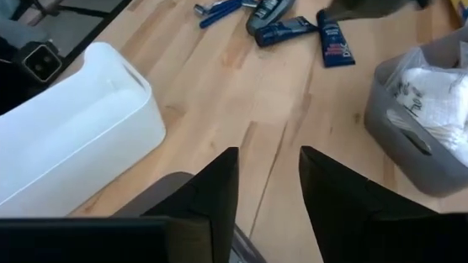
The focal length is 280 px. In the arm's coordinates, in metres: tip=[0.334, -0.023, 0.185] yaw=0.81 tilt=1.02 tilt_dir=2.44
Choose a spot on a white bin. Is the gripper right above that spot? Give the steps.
White bin: pixel (66, 142)
Going straight down, the gripper lands at: (278, 256)
Offset right in the image ≈ -0.268 m
Offset up in the image ≈ 0.134 m
Image right, in the arm's axes = (cos(yaw), sin(yaw)) = (cos(0.81), sin(0.81)) = (0.689, 0.724)
Image up, in the arm's axes = (-sin(yaw), cos(yaw)) = (-0.724, 0.689)
Move = offset right × image right + offset up × image up = -0.268 × (0.689, 0.724) + 0.134 × (-0.724, 0.689) = (-0.282, -0.102) m
Target = tip + move = (0.334, -0.023) + (-0.282, -0.102) = (0.052, -0.125) m
Length of the move = √((-0.282)² + (-0.102)²) = 0.300 m
Lined up (within 0.02 m)? 0.300 ≥ 0.02, so no
